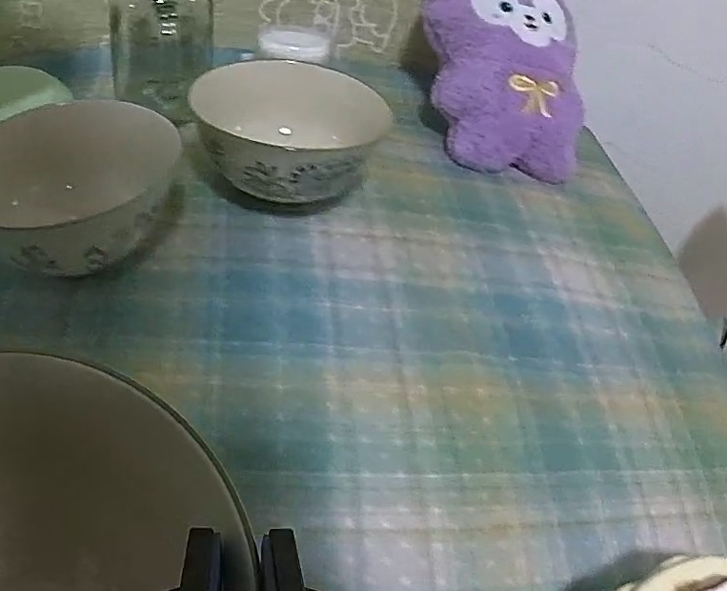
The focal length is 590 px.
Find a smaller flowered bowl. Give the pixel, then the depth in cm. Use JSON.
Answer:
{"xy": [289, 125], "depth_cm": 38.5}

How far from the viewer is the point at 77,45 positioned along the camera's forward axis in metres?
0.48

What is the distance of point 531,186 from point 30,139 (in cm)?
37.0

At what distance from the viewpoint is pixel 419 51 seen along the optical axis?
1.784ft

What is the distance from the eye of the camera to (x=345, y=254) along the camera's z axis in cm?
35.6

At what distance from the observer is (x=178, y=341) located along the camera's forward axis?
11.16 inches

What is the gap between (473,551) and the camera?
0.785 feet

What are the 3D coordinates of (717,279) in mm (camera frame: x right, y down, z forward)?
(569, -50, 815)

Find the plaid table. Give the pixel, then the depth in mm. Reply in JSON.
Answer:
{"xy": [431, 336], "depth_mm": 323}

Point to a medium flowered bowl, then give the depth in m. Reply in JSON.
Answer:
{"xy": [64, 197], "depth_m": 0.306}

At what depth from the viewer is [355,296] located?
0.33 metres

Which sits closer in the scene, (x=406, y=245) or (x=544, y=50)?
(x=406, y=245)

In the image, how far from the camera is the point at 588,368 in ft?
1.10

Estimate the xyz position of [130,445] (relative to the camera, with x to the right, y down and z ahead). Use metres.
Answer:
(-0.055, 0.035, 0.127)

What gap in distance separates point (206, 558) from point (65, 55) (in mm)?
538

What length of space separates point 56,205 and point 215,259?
99 mm

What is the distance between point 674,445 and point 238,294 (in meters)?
0.27

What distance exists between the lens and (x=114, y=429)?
5.04 inches

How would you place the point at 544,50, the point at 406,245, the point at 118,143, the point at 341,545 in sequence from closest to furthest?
the point at 341,545, the point at 118,143, the point at 406,245, the point at 544,50
